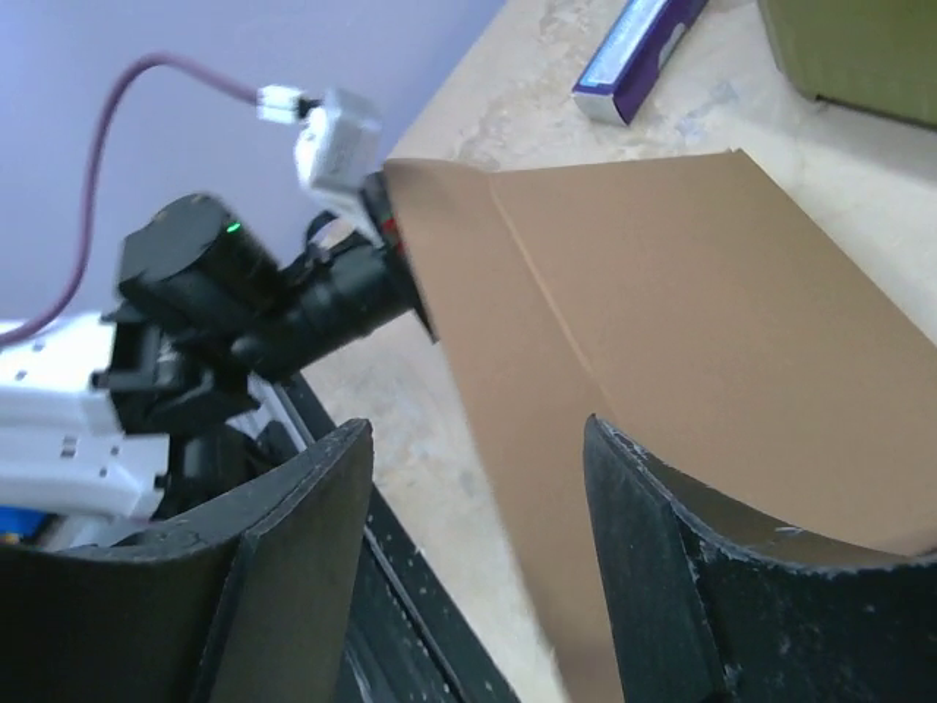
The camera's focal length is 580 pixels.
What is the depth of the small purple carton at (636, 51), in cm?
52.3
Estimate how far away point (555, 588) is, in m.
0.182
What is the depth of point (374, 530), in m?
0.514
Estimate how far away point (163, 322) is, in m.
0.307
